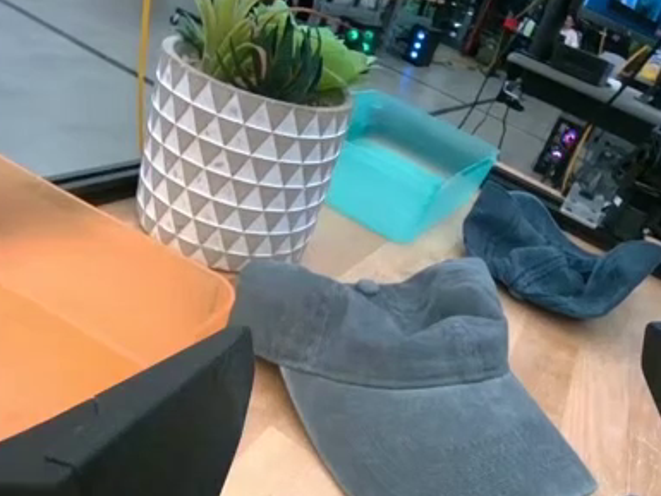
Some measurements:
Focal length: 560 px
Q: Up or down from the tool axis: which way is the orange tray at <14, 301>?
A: down
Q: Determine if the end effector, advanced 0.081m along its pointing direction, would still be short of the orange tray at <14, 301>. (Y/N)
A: Y
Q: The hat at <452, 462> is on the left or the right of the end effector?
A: right
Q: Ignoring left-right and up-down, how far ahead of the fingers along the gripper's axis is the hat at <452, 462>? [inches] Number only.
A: 4.4
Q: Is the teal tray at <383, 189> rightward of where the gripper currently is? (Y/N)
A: N
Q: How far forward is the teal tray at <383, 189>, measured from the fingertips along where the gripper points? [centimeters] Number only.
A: 39.3
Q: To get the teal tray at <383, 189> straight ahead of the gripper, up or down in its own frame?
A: down
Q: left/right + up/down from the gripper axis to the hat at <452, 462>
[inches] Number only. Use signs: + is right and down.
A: [0.7, 5.1]
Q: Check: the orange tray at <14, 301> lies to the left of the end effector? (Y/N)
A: Y
